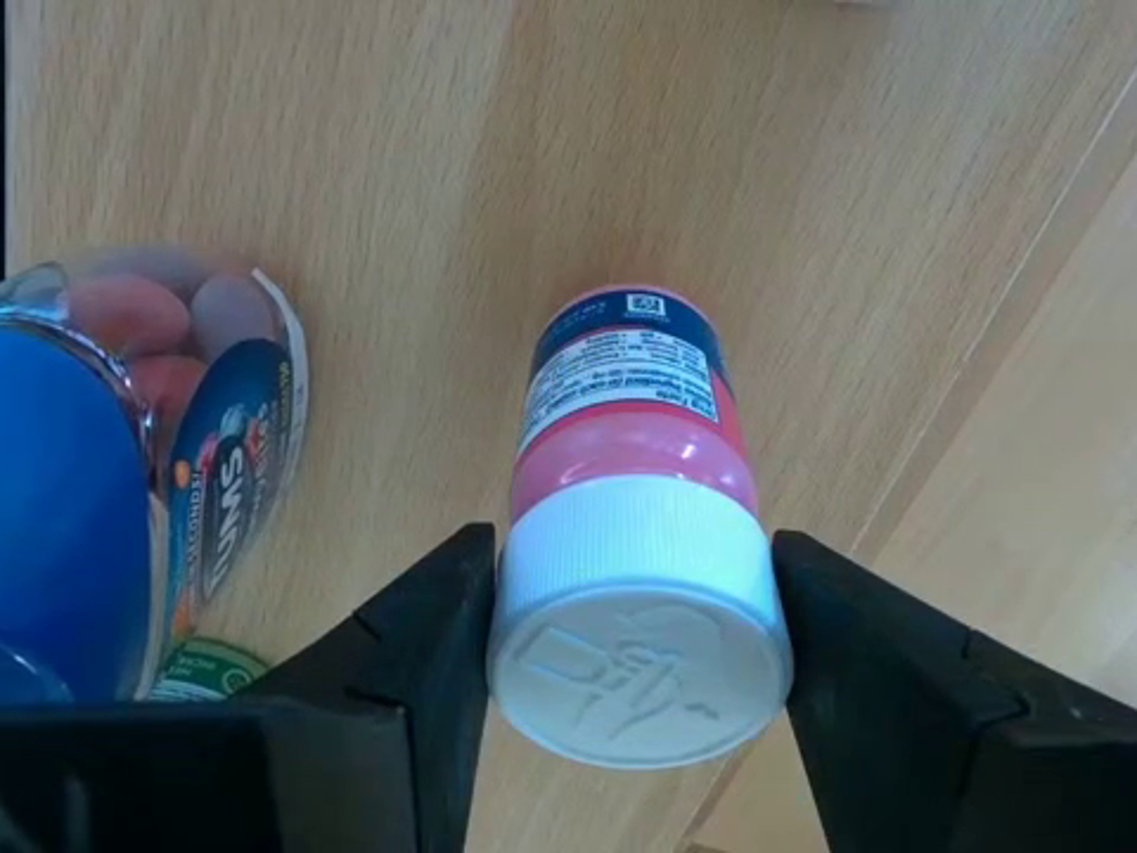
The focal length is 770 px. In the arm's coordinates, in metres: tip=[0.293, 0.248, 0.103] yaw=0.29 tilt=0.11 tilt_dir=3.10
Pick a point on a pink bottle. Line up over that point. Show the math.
Pink bottle: at (633, 569)
Spot straight below the gripper: (645, 565)
Error right in the image ≈ -0.002 m
Error up in the image ≈ 0.012 m
Image right, in the arm's axes = (cos(yaw), sin(yaw)) = (cos(0.29), sin(0.29)) = (0.958, 0.286)
Image up, in the arm's axes = (-sin(yaw), cos(yaw)) = (-0.286, 0.958)
Move = error right * image right + error up * image up = -0.002 * (0.958, 0.286) + 0.012 * (-0.286, 0.958) = (-0.005, 0.011) m
Target = tip + move = (0.293, 0.248) + (-0.005, 0.011) = (0.288, 0.259) m
Length of the move = sqrt((-0.005)^2 + 0.011^2) = 0.012 m
Lined up before the move (within 0.02 m)? 0.012 < 0.02, so yes
